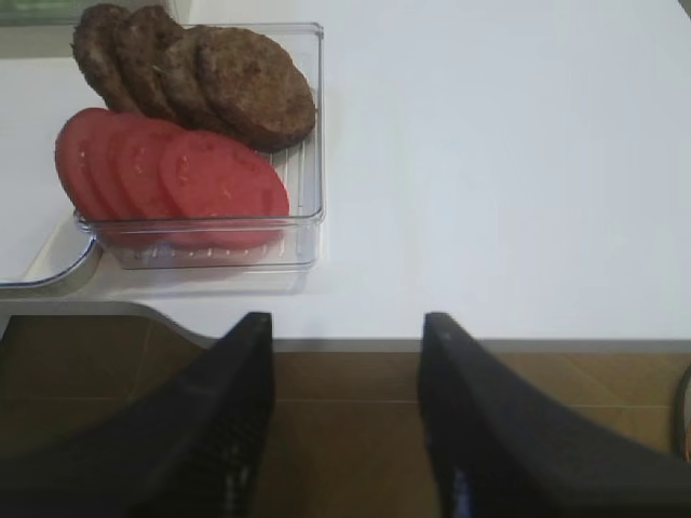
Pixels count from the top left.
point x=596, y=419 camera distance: 44.0 in
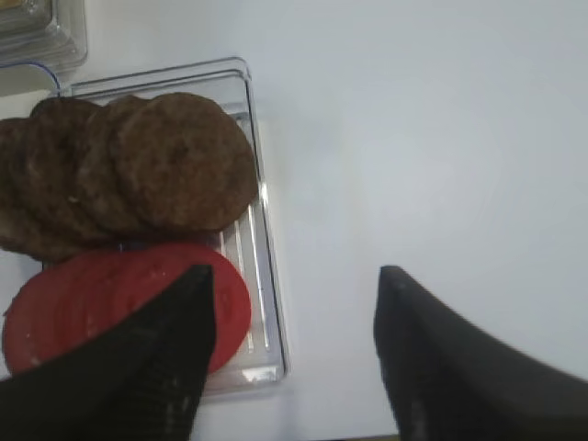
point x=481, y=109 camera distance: 12.0 in
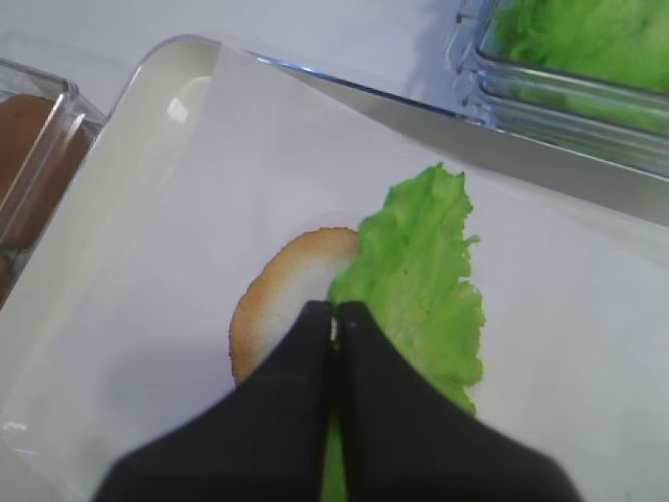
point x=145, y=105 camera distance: 11.8 in
